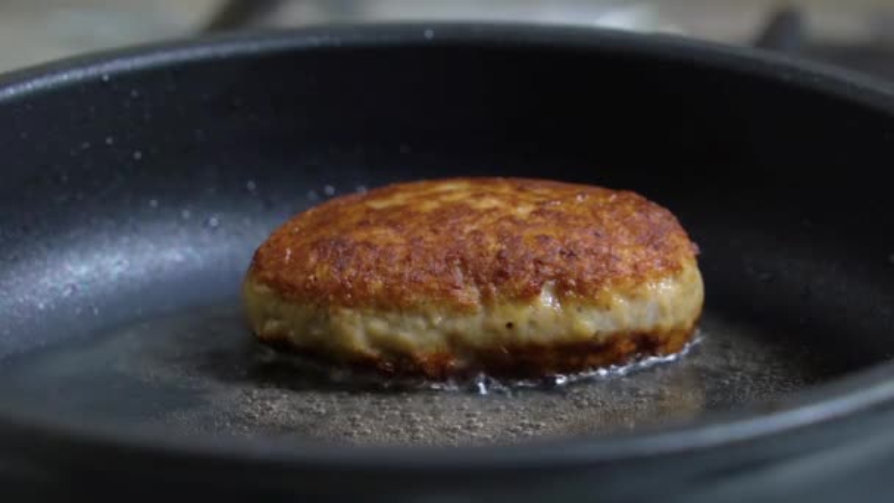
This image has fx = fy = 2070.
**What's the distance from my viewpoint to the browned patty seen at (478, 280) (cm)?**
~42.7 centimeters.

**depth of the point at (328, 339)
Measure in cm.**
~43.2 centimeters.

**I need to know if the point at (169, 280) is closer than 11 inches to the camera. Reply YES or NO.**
NO.

